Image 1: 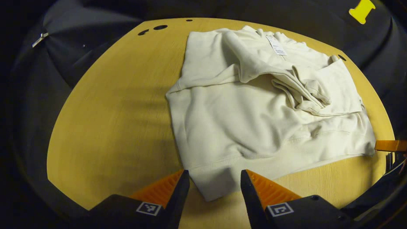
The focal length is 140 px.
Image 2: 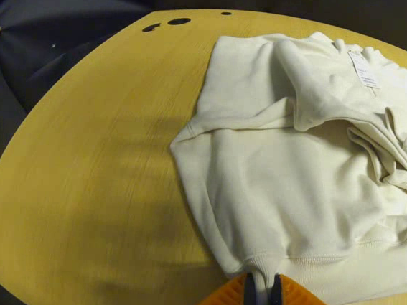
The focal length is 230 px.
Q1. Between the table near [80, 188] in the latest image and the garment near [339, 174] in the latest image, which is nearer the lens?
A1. the garment

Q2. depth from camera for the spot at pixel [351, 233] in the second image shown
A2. 13.8 centimetres

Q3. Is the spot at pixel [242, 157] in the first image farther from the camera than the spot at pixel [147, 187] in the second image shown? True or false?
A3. false

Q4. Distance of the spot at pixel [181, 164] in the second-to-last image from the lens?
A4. 16.6 centimetres

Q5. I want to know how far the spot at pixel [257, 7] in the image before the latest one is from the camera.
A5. 36.9 centimetres

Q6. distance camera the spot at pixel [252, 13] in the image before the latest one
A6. 41.2 centimetres

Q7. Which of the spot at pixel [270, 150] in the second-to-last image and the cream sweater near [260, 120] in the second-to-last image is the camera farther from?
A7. the cream sweater near [260, 120] in the second-to-last image

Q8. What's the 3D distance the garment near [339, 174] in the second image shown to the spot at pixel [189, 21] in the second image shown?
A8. 51.3 centimetres

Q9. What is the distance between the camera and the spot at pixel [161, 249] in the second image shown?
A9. 16.7 centimetres

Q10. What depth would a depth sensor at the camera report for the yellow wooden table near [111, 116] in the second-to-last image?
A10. 20.8 centimetres

